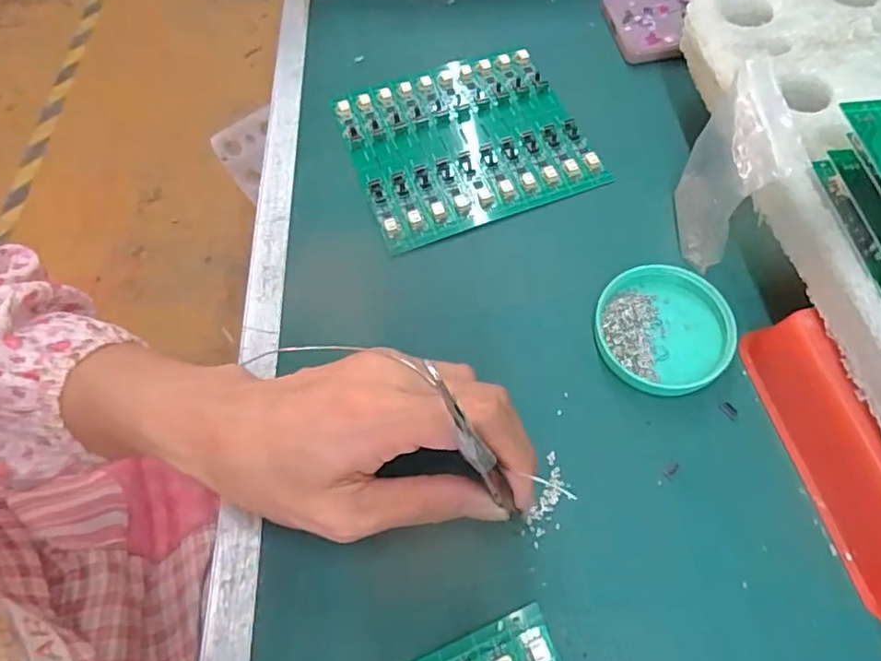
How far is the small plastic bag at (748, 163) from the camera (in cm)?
29.7
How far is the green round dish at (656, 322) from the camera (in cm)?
29.7
